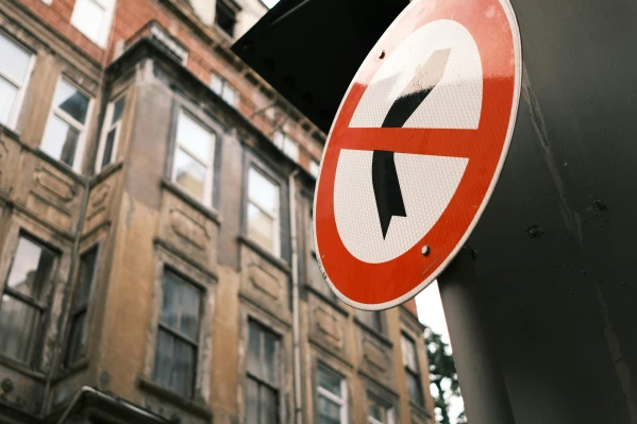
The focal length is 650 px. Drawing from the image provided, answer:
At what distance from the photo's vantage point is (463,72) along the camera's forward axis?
5.06 ft

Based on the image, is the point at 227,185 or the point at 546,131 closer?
the point at 546,131

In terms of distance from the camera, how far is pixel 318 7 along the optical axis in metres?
3.75

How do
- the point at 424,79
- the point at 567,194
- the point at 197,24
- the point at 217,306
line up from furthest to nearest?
1. the point at 197,24
2. the point at 217,306
3. the point at 567,194
4. the point at 424,79

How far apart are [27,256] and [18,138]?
2069 mm

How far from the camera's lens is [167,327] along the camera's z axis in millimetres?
10205

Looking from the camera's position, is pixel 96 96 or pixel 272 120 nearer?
pixel 96 96

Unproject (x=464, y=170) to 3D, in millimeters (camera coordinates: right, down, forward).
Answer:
(309, -88, 1404)

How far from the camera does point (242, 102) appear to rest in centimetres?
1754

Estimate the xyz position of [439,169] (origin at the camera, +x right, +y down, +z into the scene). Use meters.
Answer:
(0.27, -0.09, 1.46)

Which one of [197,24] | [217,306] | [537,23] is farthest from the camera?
[197,24]

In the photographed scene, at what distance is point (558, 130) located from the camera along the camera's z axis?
2053 mm

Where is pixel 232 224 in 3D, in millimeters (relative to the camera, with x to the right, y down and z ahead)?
(-1717, 255, 12934)

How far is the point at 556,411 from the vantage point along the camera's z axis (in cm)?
166

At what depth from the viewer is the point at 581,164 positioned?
1.95m

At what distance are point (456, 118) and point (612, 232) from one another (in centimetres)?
62

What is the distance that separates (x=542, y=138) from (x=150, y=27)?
12.9 metres

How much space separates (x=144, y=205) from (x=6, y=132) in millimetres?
2485

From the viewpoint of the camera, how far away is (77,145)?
39.1 ft

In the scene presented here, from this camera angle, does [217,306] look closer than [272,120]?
Yes

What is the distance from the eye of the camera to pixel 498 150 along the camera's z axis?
53.2 inches

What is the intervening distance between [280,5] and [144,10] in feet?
44.3

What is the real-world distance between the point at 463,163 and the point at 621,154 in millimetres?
704
